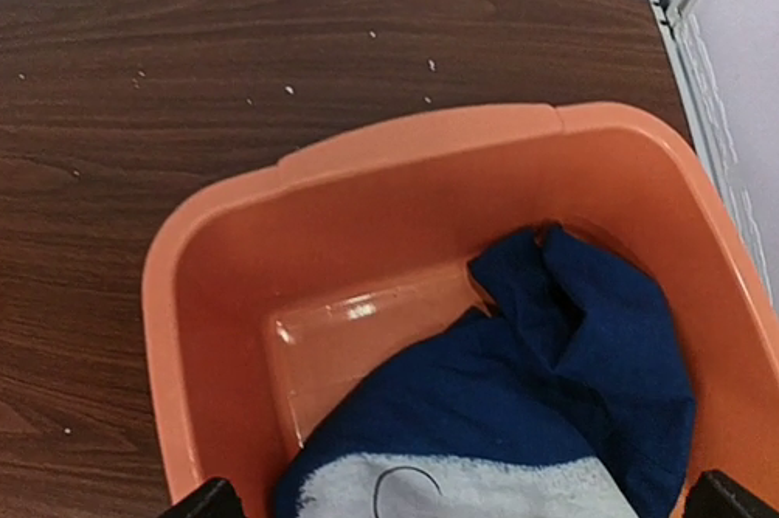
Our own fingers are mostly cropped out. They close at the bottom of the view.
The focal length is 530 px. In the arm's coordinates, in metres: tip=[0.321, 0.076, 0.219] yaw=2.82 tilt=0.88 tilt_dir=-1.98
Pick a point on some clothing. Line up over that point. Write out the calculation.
Clothing: pixel (500, 469)
Where the gripper would land: (433, 493)
Error right in the picture ~ 0.033 m
Error up in the picture ~ 0.011 m
Picture right, in the arm's axes = (cos(yaw), sin(yaw)) = (cos(2.82), sin(2.82)) = (-0.949, 0.316)
Picture up, in the arm's axes = (-sin(yaw), cos(yaw)) = (-0.316, -0.949)
Move = error right * picture right + error up * picture up = 0.033 * (-0.949, 0.316) + 0.011 * (-0.316, -0.949) = (-0.035, 0.000) m
New position = tip + move = (0.321, 0.076) + (-0.035, 0.000) = (0.286, 0.076) m
Distance to move = sqrt((-0.035)**2 + 0.000**2) = 0.035 m
Lined up to begin with (within 0.02 m)? 0.035 >= 0.02, so no
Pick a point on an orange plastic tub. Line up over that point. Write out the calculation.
Orange plastic tub: pixel (300, 270)
Where the gripper would land: (433, 493)
Error right in the picture ~ -0.073 m
Error up in the picture ~ 0.115 m
Picture right, in the arm's axes = (cos(yaw), sin(yaw)) = (cos(2.82), sin(2.82)) = (-0.949, 0.316)
Picture up, in the arm's axes = (-sin(yaw), cos(yaw)) = (-0.316, -0.949)
Move = error right * picture right + error up * picture up = -0.073 * (-0.949, 0.316) + 0.115 * (-0.316, -0.949) = (0.033, -0.132) m
New position = tip + move = (0.321, 0.076) + (0.033, -0.132) = (0.354, -0.056) m
Distance to move = sqrt(0.033**2 + (-0.132)**2) = 0.136 m
Lined up to begin with (within 0.02 m)? 0.136 >= 0.02, so no
